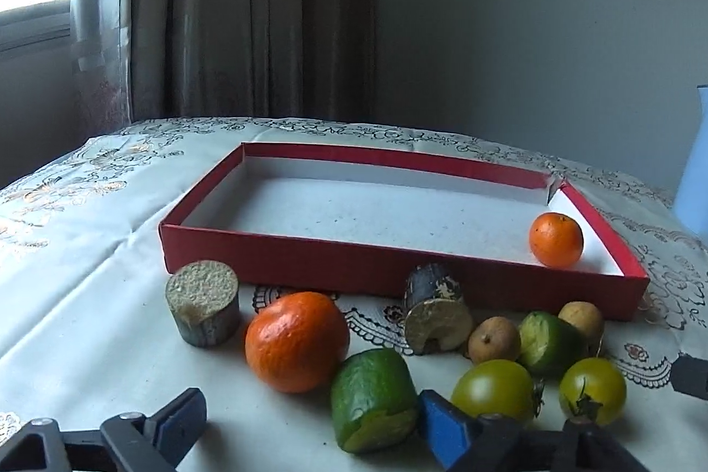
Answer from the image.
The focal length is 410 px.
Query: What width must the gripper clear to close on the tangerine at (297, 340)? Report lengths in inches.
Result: 1.7
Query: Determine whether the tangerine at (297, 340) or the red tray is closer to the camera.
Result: tangerine
